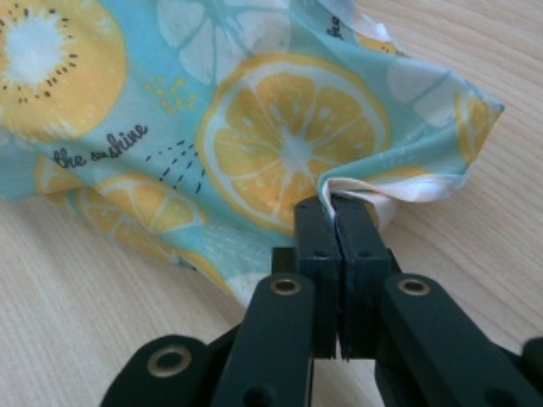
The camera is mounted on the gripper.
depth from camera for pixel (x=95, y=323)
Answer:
13.4 cm
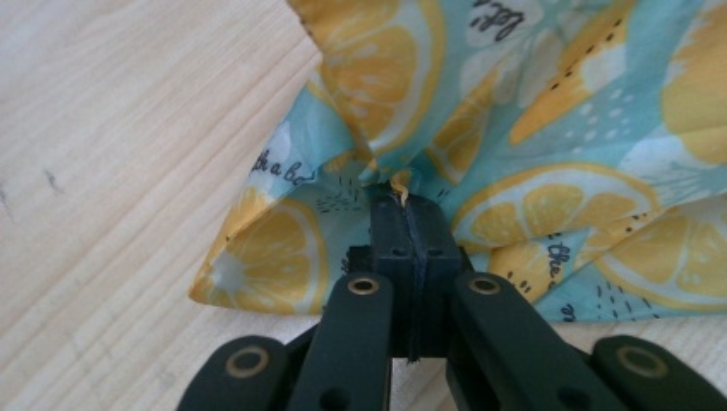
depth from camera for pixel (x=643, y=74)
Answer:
9.0 cm
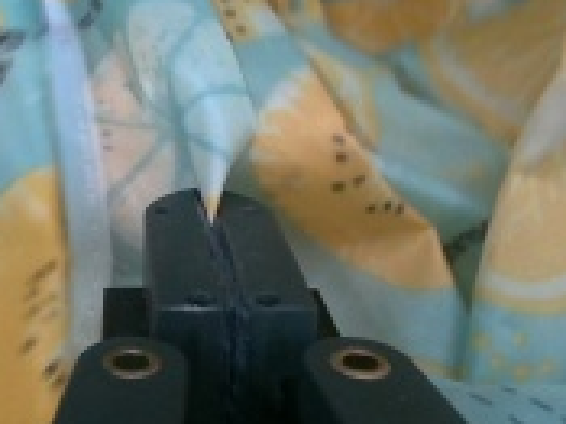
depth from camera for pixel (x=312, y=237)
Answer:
13.1 cm
